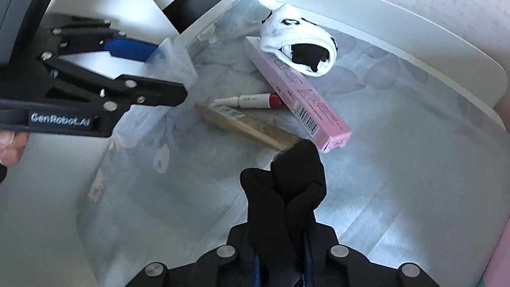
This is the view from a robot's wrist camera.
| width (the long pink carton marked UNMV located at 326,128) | 2.4 centimeters |
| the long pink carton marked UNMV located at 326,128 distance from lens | 14.8 centimeters |
